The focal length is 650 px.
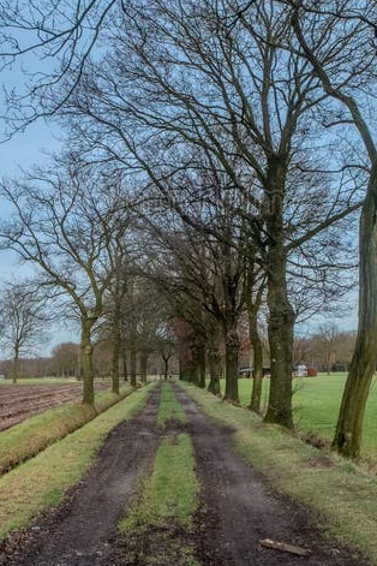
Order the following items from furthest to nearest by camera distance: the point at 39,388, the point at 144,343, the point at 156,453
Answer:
the point at 39,388 > the point at 144,343 > the point at 156,453

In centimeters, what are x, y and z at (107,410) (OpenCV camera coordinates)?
(-353, 541, 2941)

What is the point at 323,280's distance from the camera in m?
21.1

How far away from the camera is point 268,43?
11.4 meters

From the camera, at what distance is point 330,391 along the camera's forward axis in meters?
54.4

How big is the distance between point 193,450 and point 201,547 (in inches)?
301

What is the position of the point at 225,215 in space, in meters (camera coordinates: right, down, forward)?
(1.10, -2.06, 19.53)

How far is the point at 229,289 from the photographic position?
28.6 meters

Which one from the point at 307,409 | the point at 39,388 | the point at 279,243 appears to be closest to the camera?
the point at 279,243

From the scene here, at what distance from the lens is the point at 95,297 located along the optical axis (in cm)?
2704

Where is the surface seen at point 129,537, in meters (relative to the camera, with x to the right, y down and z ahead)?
(-0.66, 2.80, 7.75)

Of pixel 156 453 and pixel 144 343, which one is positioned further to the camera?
pixel 144 343

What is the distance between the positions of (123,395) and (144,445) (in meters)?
26.3

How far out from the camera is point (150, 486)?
427 inches

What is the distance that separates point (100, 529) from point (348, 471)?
4.45m

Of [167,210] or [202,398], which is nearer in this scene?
[167,210]

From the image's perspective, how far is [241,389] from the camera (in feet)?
199

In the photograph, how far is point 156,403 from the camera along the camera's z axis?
33731 millimetres

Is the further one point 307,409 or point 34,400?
point 34,400

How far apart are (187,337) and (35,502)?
132 feet

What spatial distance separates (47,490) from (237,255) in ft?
57.8

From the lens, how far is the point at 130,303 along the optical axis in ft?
116

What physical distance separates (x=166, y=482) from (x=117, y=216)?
51.8 feet
